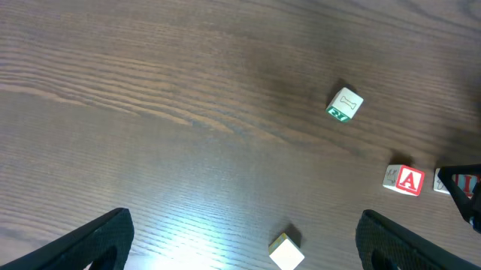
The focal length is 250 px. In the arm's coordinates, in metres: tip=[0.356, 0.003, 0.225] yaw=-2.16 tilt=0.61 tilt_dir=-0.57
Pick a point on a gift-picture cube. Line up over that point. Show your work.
Gift-picture cube: pixel (286, 255)
Spot straight below the gripper: (243, 187)
Gap right in the picture ≈ 0.052 m
Gap up in the picture ≈ -0.077 m
Picture right, in the arm's axes = (cos(yaw), sin(yaw)) = (cos(-2.16), sin(-2.16)) = (-0.556, -0.831)
Picture up, in the arm's axes = (-sin(yaw), cos(yaw)) = (0.831, -0.556)
Move = gap right · picture right + gap up · picture up = 0.052 · (-0.556, -0.831) + (-0.077) · (0.831, -0.556) = (-0.093, 0.000) m
New position = tip + move = (0.356, 0.003) + (-0.093, 0.000) = (0.263, 0.003) m
Length of the move = √((-0.093)² + 0.000²) = 0.093 m
Lined up to begin with (within 0.02 m)? 0.093 ≥ 0.02, so no
